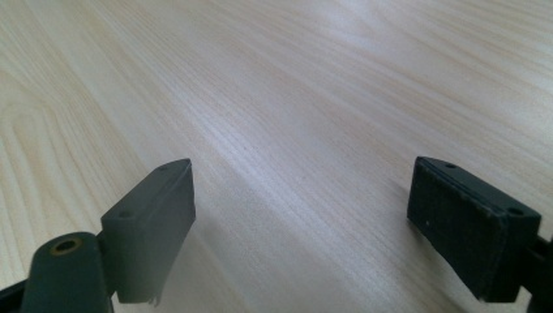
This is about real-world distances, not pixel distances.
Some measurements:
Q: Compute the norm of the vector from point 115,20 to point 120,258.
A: 18.0 cm
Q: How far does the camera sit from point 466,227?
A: It's 6.8 cm away.
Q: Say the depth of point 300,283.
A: That's 9.8 cm.
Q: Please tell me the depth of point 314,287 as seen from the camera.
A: Estimated at 9.7 cm.
